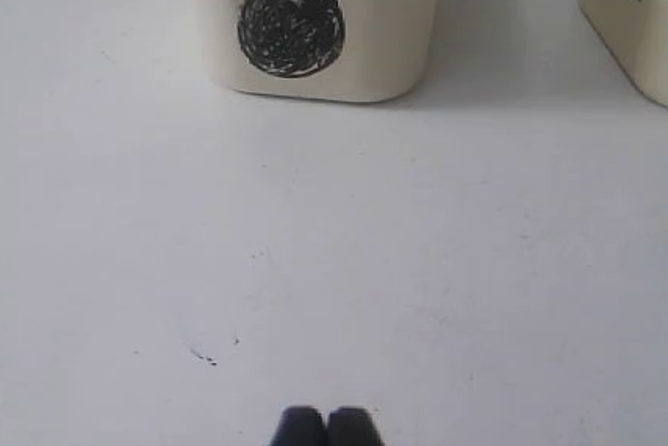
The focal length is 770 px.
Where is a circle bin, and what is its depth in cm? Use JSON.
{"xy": [315, 7], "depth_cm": 45.2}
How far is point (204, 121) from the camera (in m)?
0.488
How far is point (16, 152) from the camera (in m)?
0.457
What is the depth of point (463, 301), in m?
0.360
